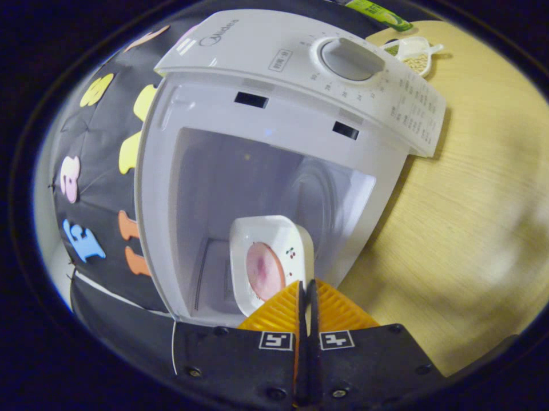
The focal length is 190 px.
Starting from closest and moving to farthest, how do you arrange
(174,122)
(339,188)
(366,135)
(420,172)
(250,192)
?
(174,122)
(366,135)
(420,172)
(339,188)
(250,192)

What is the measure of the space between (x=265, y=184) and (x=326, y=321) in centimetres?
37.6

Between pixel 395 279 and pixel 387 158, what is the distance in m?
0.14

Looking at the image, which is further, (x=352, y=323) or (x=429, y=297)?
(x=429, y=297)

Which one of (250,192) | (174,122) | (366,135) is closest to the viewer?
(174,122)

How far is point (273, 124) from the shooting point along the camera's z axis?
11.3cm

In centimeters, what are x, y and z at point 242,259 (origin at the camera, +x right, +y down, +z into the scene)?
(-4.1, 7.5, 21.7)

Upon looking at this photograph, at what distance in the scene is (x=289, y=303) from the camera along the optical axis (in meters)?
0.10

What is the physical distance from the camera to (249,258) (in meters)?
0.21

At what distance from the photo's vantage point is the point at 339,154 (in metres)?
0.13

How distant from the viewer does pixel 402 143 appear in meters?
0.12

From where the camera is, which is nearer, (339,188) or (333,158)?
(333,158)

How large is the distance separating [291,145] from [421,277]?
0.583 feet

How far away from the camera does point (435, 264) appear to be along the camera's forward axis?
108 millimetres

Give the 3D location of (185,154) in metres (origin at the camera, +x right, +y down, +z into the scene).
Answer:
(-0.076, -0.048, 0.136)

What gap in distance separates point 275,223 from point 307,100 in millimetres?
124

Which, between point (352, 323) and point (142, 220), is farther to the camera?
point (142, 220)

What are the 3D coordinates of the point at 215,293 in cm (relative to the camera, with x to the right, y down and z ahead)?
(-10.9, 17.1, 27.4)

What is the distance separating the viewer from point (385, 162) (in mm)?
142

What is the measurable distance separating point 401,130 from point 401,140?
0.053 feet

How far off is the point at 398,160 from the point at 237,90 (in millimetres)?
157

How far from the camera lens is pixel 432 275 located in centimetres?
10.7

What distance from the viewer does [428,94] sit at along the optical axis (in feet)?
0.28
